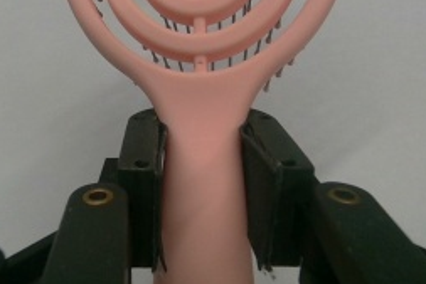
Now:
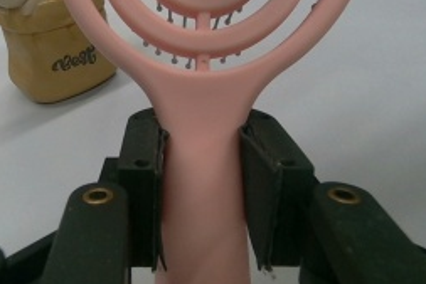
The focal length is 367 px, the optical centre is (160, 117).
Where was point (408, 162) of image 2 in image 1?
out of view
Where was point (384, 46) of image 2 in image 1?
out of view
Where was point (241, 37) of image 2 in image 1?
moved
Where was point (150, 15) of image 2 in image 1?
moved
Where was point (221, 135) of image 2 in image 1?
moved
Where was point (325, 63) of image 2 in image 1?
out of view
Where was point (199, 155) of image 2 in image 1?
moved
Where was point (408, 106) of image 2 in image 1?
out of view
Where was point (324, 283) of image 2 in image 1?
on the gripper
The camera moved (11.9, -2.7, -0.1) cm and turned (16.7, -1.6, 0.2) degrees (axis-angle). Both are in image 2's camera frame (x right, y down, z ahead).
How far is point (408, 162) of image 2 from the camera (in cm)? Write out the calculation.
In image 1: out of view, so can't triangulate
Estimated depth ≈ 20.9 cm
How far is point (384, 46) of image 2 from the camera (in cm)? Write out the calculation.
In image 1: out of view, so can't triangulate
Estimated depth ≈ 29.6 cm
